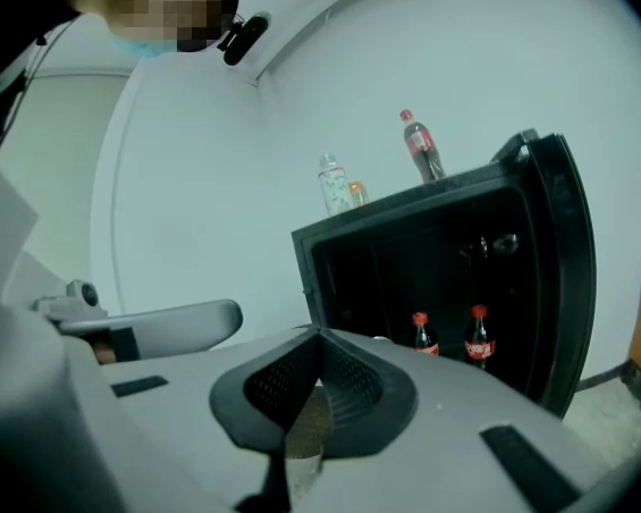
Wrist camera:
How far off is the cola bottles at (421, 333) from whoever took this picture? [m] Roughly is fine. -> Roughly 0.30 meters.
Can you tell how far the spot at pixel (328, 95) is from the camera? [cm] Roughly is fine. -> The depth is 81 centimeters.
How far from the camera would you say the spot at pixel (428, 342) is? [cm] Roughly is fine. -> Maybe 29 centimeters.
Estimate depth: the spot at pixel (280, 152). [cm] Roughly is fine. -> Close to 105 centimeters.
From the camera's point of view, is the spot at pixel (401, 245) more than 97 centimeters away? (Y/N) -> N
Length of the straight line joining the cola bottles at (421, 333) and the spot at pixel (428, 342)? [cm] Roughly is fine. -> That's roughly 2 centimeters.
